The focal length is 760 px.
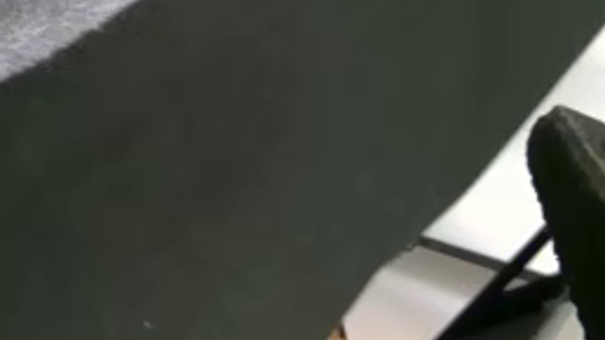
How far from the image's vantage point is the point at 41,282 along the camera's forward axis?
19.9 cm

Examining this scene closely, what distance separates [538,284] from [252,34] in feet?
0.828

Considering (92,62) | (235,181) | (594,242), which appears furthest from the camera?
(235,181)

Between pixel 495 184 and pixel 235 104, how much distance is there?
19.1cm

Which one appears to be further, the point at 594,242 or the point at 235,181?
the point at 235,181

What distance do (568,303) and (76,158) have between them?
293 millimetres

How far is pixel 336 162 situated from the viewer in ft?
0.938

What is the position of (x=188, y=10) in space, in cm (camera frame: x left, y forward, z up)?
(3.3, 22.0, 4.6)

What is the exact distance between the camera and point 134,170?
8.53 inches

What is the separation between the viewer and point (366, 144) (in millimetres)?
297

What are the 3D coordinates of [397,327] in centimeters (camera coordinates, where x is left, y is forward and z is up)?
(-4.5, 39.4, -7.9)

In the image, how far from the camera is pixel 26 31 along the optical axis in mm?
172

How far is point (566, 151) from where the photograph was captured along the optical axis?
0.379 ft

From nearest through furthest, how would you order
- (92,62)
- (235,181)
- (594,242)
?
(594,242) → (92,62) → (235,181)

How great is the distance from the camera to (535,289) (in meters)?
0.426

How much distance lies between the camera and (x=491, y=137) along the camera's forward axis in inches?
14.37

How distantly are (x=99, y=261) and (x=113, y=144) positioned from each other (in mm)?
34

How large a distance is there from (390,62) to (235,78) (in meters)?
0.080

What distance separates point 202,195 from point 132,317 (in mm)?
44

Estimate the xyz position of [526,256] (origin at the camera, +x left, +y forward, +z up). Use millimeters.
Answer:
(-120, 448, -48)

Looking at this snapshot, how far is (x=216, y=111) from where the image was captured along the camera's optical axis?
0.237 meters

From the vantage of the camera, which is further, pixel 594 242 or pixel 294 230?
pixel 294 230

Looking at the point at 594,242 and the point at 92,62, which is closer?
the point at 594,242
